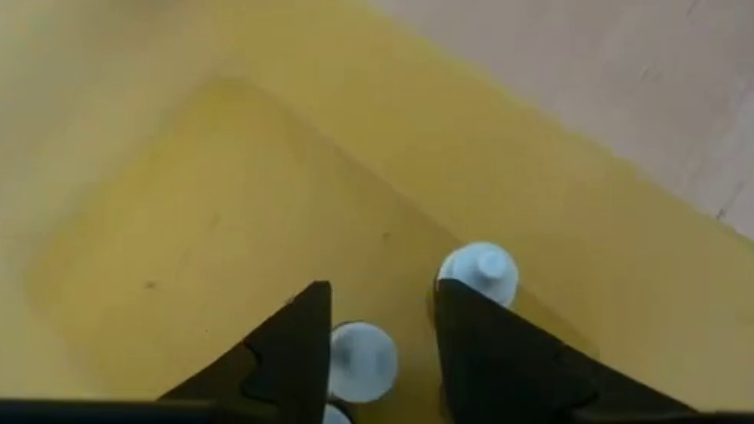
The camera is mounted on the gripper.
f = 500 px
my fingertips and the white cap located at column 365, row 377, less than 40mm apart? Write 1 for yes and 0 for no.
1
